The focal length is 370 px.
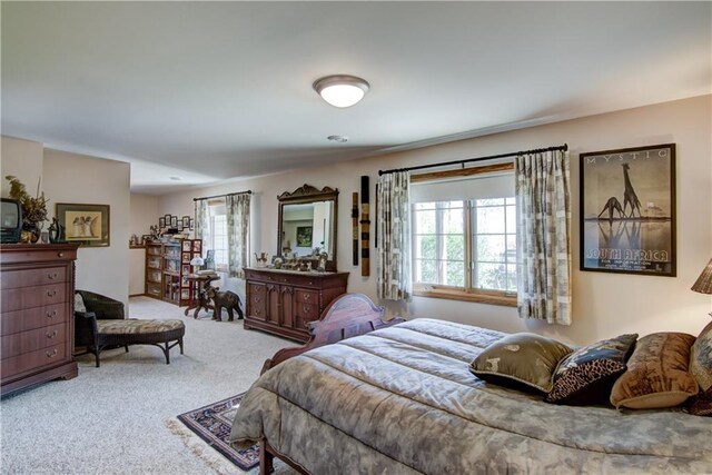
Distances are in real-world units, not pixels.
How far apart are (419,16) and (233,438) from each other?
2401 mm

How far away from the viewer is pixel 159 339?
396 cm

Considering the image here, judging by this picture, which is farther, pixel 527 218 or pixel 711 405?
pixel 527 218

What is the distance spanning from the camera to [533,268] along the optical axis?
3291mm

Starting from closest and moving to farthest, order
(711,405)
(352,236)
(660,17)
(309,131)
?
(711,405) < (660,17) < (309,131) < (352,236)

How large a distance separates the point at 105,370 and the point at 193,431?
1.82 metres

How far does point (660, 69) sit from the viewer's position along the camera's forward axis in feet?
7.58

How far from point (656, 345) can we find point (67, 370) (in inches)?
178

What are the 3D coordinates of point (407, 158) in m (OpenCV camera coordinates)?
(0.61, -0.94, 4.38)

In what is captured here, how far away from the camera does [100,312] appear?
444 cm

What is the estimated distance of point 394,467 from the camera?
1.51 m

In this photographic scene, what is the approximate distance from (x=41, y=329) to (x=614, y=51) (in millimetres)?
4854

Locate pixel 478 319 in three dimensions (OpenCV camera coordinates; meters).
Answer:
(1.27, 0.85, 3.82)

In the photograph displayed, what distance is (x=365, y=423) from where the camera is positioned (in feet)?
5.34

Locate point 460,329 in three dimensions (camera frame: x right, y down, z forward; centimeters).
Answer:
(77, 69, 274)

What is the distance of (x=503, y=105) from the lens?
9.62 ft

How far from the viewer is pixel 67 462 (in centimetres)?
222

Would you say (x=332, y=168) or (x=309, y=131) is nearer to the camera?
(x=309, y=131)

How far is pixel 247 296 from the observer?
18.4 feet

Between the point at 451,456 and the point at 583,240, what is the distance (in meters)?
2.51

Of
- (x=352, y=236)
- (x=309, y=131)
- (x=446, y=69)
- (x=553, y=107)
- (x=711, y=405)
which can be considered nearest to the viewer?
(x=711, y=405)

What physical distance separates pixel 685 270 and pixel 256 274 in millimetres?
4794

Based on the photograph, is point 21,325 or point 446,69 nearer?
point 446,69
